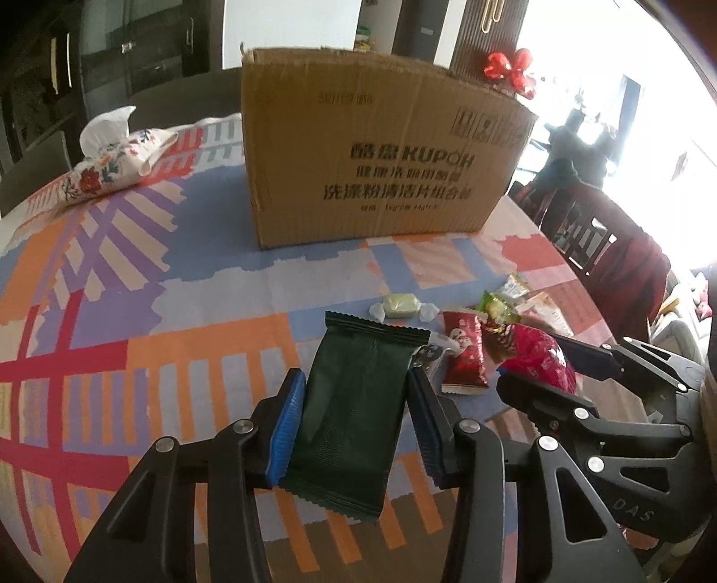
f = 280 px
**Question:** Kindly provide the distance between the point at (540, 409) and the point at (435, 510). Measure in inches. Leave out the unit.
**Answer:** 3.3

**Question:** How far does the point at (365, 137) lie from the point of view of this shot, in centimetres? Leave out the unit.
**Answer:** 15.1

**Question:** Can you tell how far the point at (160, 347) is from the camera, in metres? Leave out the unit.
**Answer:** 0.153

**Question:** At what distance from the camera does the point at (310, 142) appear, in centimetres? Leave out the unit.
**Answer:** 14.5

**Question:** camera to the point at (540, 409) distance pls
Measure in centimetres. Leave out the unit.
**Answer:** 9.2

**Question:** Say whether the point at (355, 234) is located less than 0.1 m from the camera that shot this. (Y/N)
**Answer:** N.

